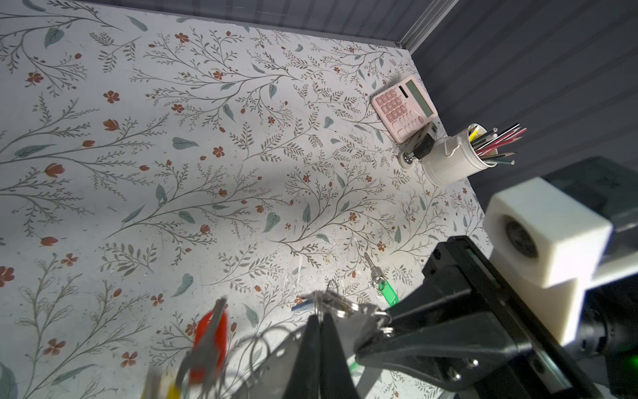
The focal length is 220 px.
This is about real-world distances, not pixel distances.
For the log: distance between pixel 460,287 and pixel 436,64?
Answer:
approximately 28.2 in
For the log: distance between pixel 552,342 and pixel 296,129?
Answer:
approximately 15.3 in
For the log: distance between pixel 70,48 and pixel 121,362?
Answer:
approximately 14.4 in
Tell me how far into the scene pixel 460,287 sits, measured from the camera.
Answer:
approximately 5.8 in
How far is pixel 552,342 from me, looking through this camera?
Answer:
approximately 4.8 in
